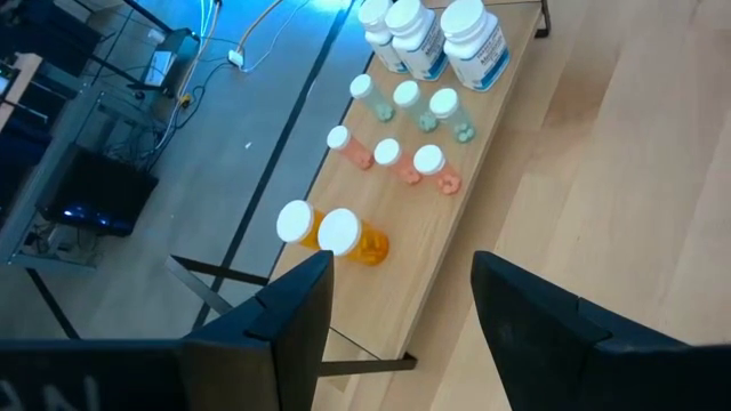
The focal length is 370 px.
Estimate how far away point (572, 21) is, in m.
0.41
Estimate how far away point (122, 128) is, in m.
2.73
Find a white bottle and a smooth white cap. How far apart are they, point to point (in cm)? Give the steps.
White bottle: at (475, 47), depth ~ 34.0 cm
Smooth white cap: at (295, 220), depth ~ 37.8 cm
Gap across the image ~ 23.8 cm
Depth gap = 37.8 - 34.0 = 3.8 cm
Straight-line distance = sqrt(gap across the image**2 + depth gap**2) = sqrt(23.8**2 + 3.8**2) = 24.1 cm
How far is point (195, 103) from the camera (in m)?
2.65
